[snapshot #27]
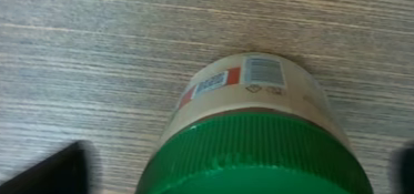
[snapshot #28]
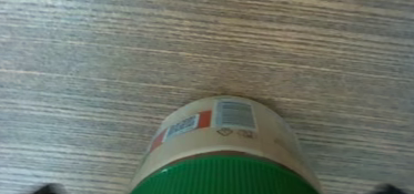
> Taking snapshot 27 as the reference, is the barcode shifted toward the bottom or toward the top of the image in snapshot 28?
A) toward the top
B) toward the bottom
B) toward the bottom
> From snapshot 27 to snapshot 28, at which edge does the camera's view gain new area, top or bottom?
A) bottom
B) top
B) top
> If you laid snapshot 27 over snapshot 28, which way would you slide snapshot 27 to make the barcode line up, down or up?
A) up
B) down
B) down
